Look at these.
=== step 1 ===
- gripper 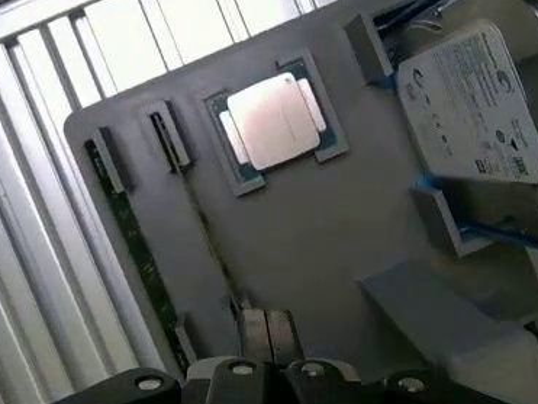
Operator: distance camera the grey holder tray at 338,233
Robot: 32 cm
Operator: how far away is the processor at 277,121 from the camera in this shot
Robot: 29 cm
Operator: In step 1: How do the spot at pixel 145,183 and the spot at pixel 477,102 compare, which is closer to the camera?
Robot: the spot at pixel 477,102
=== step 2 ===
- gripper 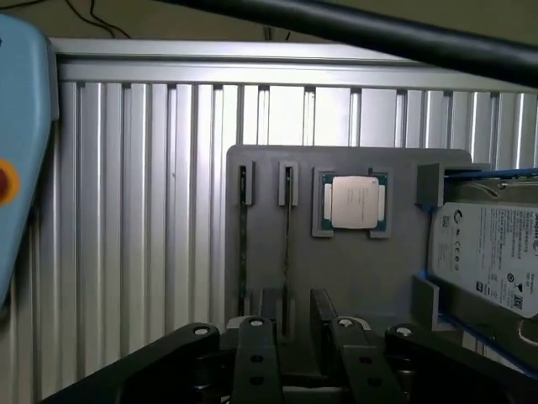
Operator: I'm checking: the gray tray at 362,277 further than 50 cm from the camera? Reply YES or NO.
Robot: NO
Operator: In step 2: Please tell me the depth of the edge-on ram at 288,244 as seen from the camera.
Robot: 28 cm
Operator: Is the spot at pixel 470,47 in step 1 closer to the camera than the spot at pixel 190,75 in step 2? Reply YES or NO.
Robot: YES
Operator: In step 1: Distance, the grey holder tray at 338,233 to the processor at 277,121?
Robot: 7 cm
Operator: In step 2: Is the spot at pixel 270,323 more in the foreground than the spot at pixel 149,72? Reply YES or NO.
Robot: YES
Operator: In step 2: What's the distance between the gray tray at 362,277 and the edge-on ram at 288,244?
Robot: 7 cm
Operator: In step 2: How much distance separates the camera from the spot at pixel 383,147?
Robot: 28 cm
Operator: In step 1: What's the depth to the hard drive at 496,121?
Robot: 21 cm
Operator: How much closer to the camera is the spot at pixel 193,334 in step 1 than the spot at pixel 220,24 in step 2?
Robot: 76 cm
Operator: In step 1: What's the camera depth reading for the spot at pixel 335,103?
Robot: 31 cm
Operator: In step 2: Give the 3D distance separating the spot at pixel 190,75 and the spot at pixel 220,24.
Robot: 93 cm
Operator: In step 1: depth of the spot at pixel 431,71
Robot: 25 cm
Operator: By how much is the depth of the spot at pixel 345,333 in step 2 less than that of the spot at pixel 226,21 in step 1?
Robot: 20 cm
